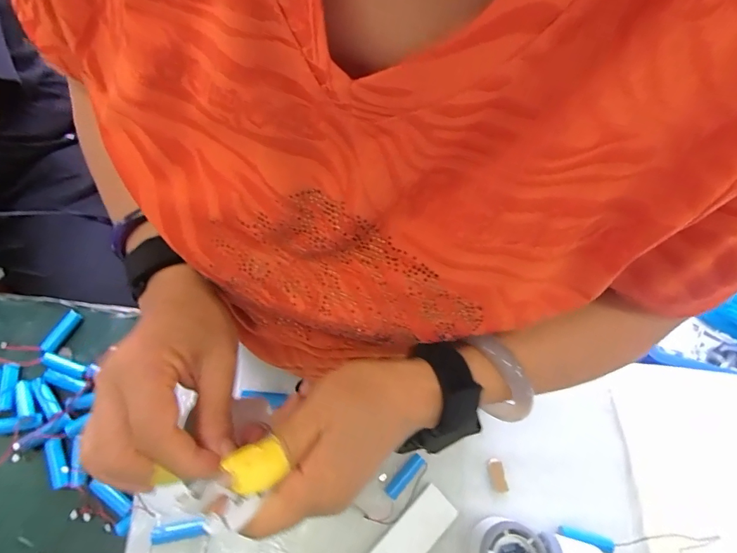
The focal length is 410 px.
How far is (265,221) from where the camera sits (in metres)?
0.217

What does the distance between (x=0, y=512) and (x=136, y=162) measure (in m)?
0.432

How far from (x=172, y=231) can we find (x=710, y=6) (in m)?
0.234

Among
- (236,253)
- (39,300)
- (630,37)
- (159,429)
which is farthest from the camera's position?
(39,300)

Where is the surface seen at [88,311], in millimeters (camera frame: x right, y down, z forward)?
(-330, 41, 484)

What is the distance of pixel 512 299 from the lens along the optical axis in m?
0.208

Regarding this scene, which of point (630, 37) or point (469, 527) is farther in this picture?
point (469, 527)

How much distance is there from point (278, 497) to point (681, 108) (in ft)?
0.770

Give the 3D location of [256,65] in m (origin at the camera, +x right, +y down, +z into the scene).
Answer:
(-0.045, -0.084, 0.164)

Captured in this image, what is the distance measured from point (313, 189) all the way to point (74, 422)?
0.406 m

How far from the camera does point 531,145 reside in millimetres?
154

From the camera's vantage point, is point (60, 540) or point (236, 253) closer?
point (236, 253)

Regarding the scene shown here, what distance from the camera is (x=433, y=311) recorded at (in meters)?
0.217

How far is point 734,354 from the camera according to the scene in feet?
2.305

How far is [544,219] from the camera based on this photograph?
17.3cm

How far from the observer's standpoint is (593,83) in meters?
0.137

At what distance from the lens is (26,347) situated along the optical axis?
1.547 feet

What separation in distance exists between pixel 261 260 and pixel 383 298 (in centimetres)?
7.4

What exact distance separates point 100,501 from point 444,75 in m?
0.486

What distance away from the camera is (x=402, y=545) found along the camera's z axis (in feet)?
1.277

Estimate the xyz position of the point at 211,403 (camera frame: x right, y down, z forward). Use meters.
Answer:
(-0.088, 0.071, 0.230)

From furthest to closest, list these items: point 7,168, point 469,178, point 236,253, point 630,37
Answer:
1. point 7,168
2. point 236,253
3. point 469,178
4. point 630,37

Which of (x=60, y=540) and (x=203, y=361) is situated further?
(x=60, y=540)
